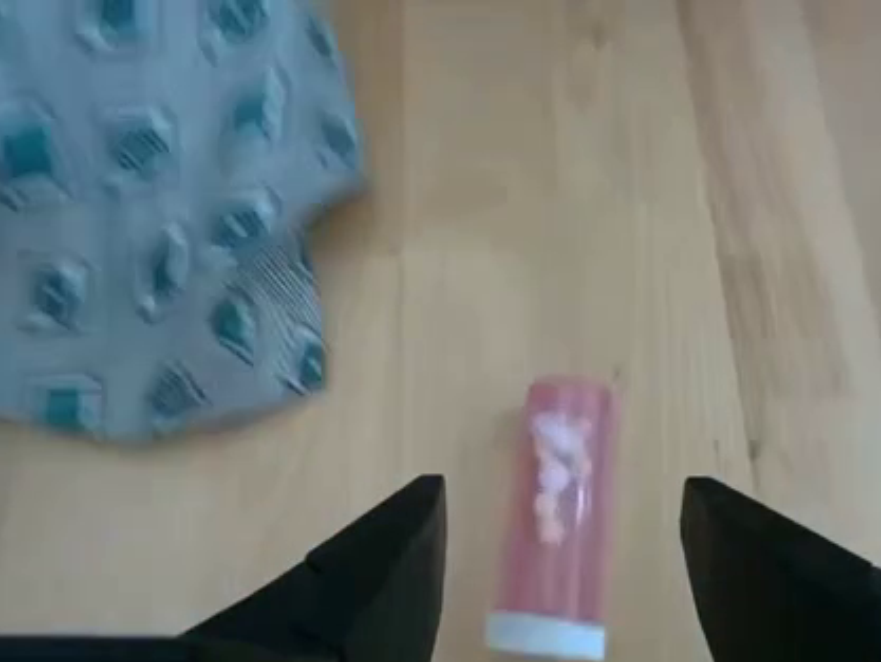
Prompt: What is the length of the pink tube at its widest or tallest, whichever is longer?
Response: 6.5 cm

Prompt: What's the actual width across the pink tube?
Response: 2.4 cm

